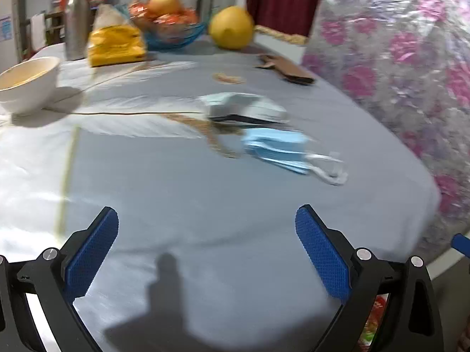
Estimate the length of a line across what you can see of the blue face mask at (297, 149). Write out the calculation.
True span ≈ 4.1 cm
Endpoints: (290, 170), (303, 134)
Span in pixels = √((303 - 290)² + (170 - 134)²) = 38 px
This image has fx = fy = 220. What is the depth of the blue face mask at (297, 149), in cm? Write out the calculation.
Depth = focal length × true span / span in pixels = 220 × 4.1 / 38 = 23.7 cm
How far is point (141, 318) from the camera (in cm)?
10.0
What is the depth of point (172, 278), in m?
0.125
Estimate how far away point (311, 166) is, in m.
0.231
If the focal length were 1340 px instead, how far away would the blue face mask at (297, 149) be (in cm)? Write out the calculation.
Depth = focal length × true span / span in pixels = 1340 × 4.1 / 38 = 144.6 cm
